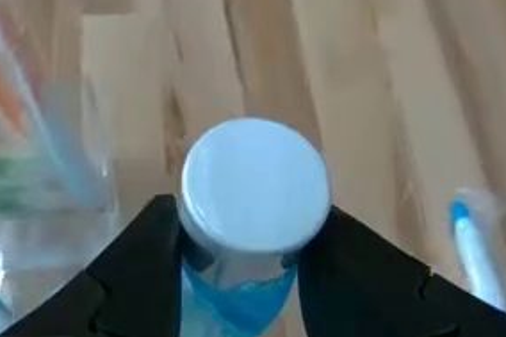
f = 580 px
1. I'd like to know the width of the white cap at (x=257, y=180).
roughly 23 millimetres
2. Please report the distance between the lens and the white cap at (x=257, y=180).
About 89 millimetres from the camera.
